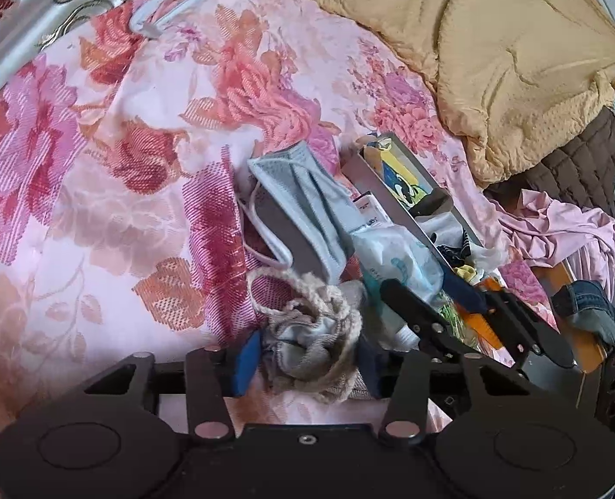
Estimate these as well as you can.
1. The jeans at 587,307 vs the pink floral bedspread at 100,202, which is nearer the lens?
Of the jeans at 587,307 and the pink floral bedspread at 100,202, nearest the camera position is the pink floral bedspread.
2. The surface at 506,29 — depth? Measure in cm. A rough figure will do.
From the viewpoint of this photo, the surface at 506,29 is 82 cm away.
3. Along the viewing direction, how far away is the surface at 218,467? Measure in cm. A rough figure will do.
From the lens, the surface at 218,467 is about 5 cm away.
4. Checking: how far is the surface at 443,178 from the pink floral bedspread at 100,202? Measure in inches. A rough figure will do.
The vector from the surface at 443,178 to the pink floral bedspread at 100,202 has a length of 29 in.
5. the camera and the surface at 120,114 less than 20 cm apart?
Yes.
